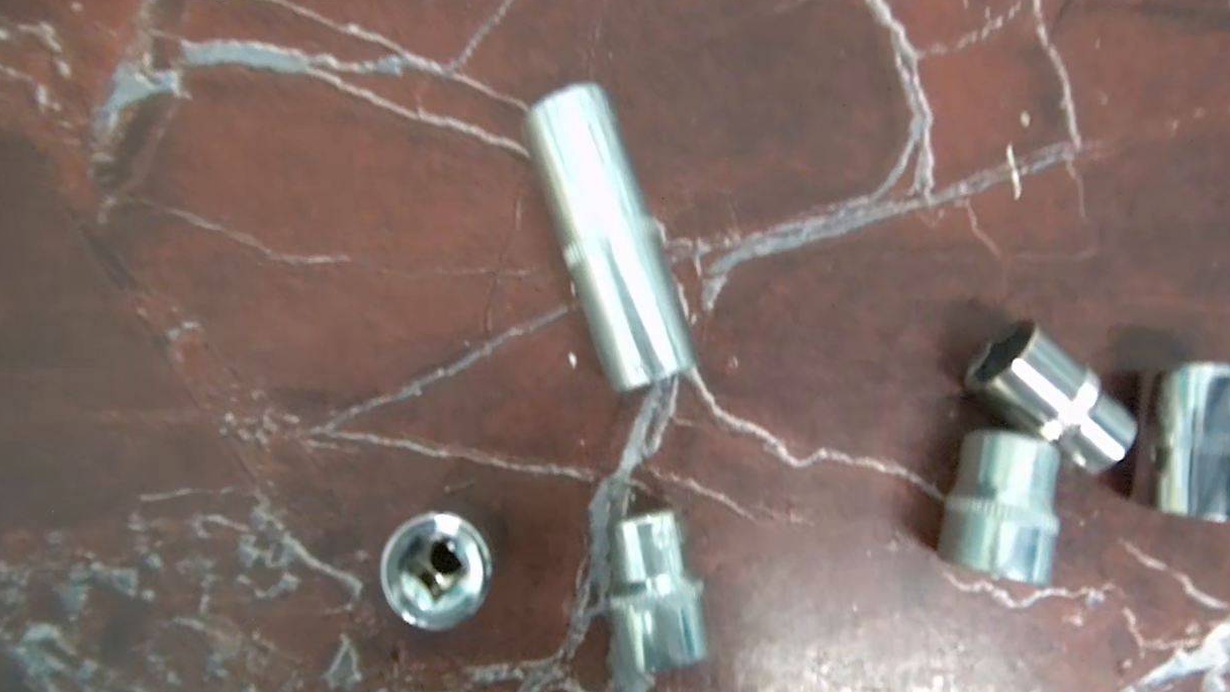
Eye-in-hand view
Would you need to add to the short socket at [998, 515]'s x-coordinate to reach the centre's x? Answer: No.
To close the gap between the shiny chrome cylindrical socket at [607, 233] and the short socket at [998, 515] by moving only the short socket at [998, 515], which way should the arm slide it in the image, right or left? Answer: Left.
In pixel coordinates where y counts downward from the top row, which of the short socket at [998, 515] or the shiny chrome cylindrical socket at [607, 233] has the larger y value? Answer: The short socket.
